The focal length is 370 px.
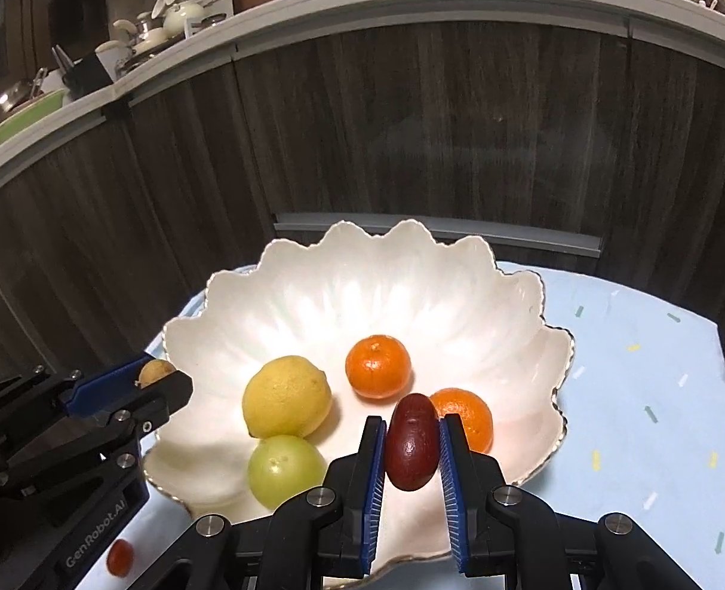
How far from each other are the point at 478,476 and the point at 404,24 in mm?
517

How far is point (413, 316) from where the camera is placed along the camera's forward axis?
308 mm

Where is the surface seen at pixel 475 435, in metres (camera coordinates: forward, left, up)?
(0.185, -0.061, -0.077)

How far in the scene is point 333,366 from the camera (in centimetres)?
29.2

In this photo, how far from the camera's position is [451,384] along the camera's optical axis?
0.25 meters

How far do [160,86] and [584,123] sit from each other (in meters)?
0.76

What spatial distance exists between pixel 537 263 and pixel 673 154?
0.28 meters

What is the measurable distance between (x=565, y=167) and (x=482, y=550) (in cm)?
50.9

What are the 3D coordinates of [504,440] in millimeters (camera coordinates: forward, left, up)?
(190, -81, -84)

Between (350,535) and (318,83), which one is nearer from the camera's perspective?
(350,535)

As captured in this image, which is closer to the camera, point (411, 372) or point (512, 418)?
point (512, 418)

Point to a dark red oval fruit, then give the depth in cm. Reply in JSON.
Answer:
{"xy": [412, 442], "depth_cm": 10.2}

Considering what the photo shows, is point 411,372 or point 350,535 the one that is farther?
point 411,372

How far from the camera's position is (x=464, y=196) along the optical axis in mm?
528

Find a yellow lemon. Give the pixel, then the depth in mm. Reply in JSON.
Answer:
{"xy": [287, 397], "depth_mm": 211}

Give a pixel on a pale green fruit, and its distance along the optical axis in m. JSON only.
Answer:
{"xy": [285, 471], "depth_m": 0.179}

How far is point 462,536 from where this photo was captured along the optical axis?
0.198 feet

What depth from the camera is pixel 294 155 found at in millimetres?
590

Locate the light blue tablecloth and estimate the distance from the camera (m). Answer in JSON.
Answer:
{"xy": [645, 396], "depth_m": 0.208}

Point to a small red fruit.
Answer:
(121, 558)

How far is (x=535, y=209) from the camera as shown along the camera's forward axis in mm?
491

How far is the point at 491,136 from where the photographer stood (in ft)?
1.49
